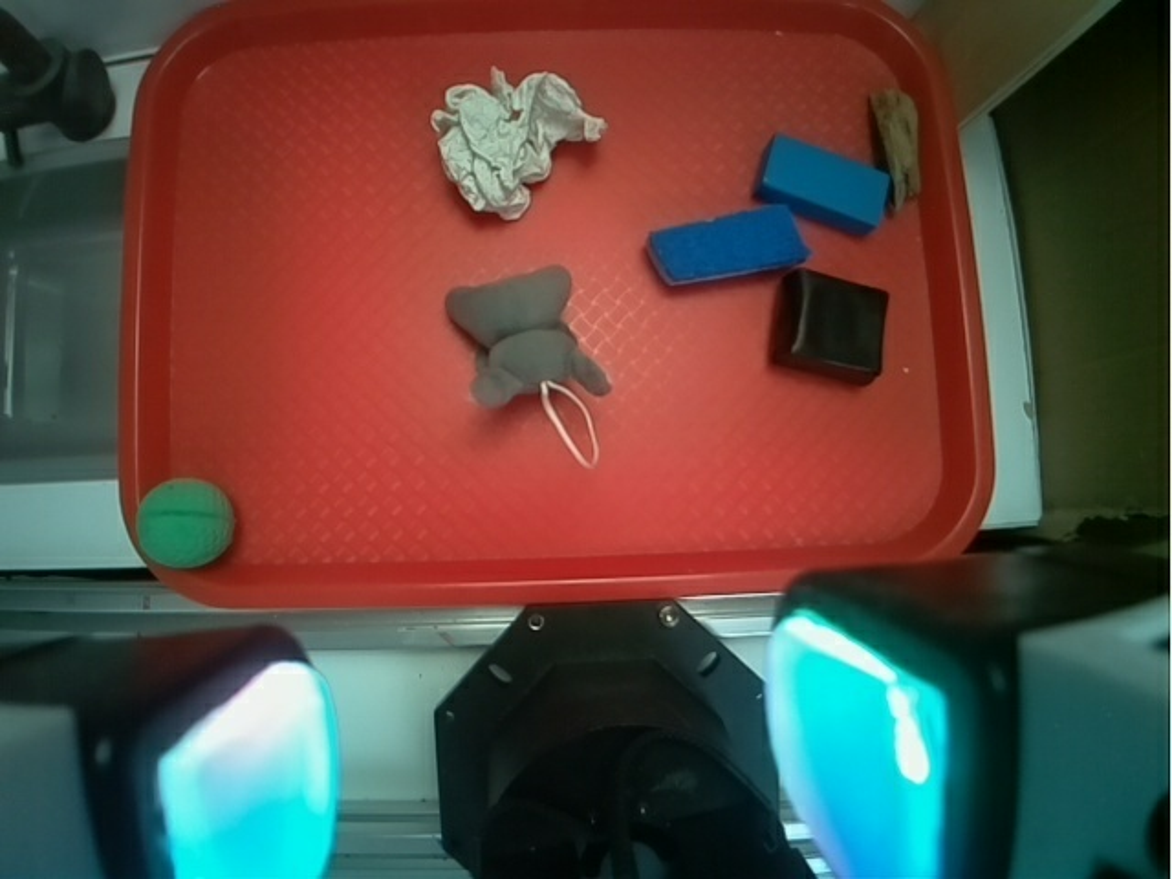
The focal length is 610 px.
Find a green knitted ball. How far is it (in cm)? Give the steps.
Pixel: (185, 520)
Edges: (138, 523), (233, 523)
Apparent size = 233 - 138 = 95 px
Real size: about 3.8 cm
Depth = focal length * real size / apparent size = 610 * 3.8 / 95 = 24.4 cm
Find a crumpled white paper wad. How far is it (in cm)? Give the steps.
Pixel: (508, 140)
Edges: (454, 183), (561, 77)
Apparent size = sqrt((561 - 454)^2 + (183 - 77)^2) = 151 px
Real size: about 7.0 cm
Depth = focal length * real size / apparent size = 610 * 7.0 / 151 = 28.3 cm
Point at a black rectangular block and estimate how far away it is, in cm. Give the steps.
Pixel: (828, 323)
Edges: (777, 313), (883, 341)
Apparent size = sqrt((883 - 777)^2 + (341 - 313)^2) = 110 px
Real size: about 4.9 cm
Depth = focal length * real size / apparent size = 610 * 4.9 / 110 = 27.2 cm
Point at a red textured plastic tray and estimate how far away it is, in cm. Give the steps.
Pixel: (330, 368)
Edges: (123, 303), (978, 303)
Apparent size = 978 - 123 = 855 px
Real size: about 39.6 cm
Depth = focal length * real size / apparent size = 610 * 39.6 / 855 = 28.3 cm
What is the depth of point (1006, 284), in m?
0.298
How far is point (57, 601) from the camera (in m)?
0.282
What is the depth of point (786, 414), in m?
0.280
